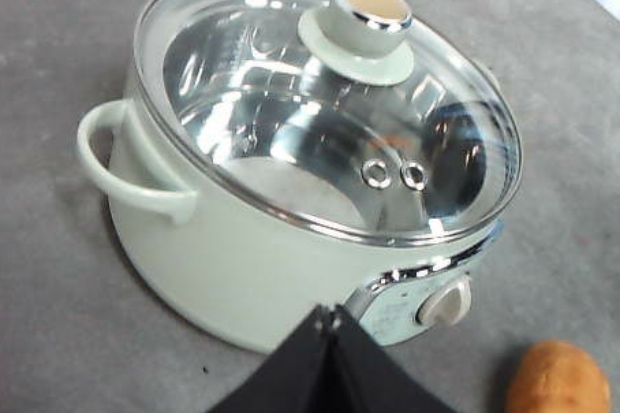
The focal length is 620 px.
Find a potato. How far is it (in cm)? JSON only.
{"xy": [559, 390], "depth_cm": 38.7}
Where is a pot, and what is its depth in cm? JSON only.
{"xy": [313, 152], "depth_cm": 48.2}
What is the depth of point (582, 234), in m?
0.59
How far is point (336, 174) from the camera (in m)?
0.48
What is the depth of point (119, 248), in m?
0.41
